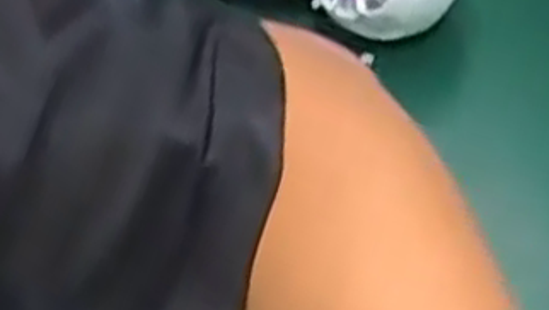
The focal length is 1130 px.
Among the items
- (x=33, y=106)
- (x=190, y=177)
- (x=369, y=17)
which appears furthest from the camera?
(x=369, y=17)

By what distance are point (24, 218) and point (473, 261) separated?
113 mm

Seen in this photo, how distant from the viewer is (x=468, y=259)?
28.5 cm

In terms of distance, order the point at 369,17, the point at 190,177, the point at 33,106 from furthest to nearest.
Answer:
the point at 369,17
the point at 190,177
the point at 33,106

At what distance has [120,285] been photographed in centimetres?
30.9

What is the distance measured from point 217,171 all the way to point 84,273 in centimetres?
4.5

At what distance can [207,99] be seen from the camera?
31.0 cm

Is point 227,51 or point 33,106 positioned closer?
point 33,106

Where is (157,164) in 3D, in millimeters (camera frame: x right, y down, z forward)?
(-31, 2, 302)

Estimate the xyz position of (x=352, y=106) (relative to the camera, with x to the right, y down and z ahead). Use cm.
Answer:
(2.3, -1.4, 33.2)

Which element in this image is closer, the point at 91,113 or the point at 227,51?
the point at 91,113

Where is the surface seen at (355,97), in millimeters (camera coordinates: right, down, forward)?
(24, -17, 338)

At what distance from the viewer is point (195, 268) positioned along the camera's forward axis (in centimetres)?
31.6

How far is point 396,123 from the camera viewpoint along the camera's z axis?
330 mm

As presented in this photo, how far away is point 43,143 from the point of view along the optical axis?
0.924ft

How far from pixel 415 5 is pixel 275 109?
12.2cm

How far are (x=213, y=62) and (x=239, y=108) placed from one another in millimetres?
15

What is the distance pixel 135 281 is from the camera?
311mm

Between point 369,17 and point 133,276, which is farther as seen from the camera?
point 369,17

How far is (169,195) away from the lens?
30.6 centimetres

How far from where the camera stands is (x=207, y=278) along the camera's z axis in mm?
317

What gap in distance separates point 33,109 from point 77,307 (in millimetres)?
58
